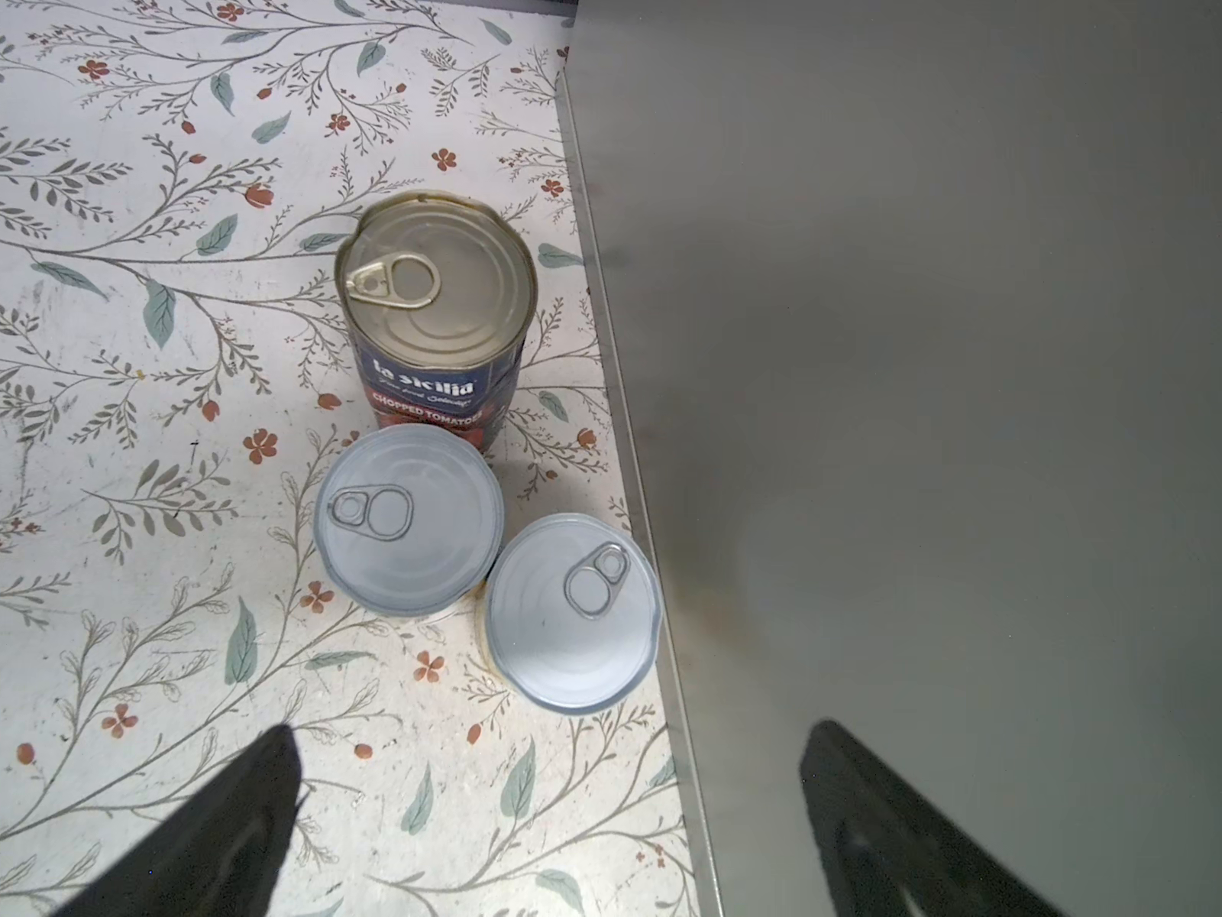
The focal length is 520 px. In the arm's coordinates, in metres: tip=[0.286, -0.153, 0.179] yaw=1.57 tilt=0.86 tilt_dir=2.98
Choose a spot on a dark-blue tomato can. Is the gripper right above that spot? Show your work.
Dark-blue tomato can: pixel (437, 318)
Going straight down, the gripper lands at: (483, 709)
Offset right in the picture ≈ -0.029 m
Offset up in the picture ≈ 0.128 m
Picture right, in the arm's axes = (cos(yaw), sin(yaw)) = (cos(1.57), sin(1.57)) = (0.001, 1.000)
Picture up, in the arm's axes = (-sin(yaw), cos(yaw)) = (-1.000, 0.001)
Move = offset right * picture right + offset up * picture up = -0.029 * (0.001, 1.000) + 0.128 * (-1.000, 0.001) = (-0.128, -0.029) m
Target = tip + move = (0.286, -0.153) + (-0.128, -0.029) = (0.158, -0.182) m
Length of the move = sqrt((-0.128)^2 + (-0.029)^2) = 0.131 m
Lined up (within 0.02 m)? 0.131 >= 0.02, so no
